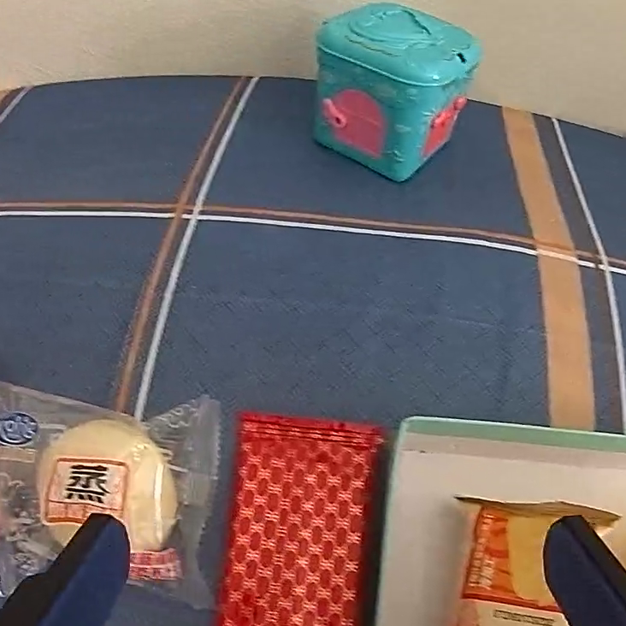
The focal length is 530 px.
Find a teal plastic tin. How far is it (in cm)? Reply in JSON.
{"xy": [394, 69], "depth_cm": 23.4}
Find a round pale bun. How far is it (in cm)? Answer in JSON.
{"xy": [147, 513], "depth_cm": 16.9}
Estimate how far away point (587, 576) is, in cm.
8.7
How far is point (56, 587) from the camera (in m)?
0.076
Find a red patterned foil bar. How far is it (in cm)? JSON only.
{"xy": [290, 606], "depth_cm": 18.3}
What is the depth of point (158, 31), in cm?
31.6
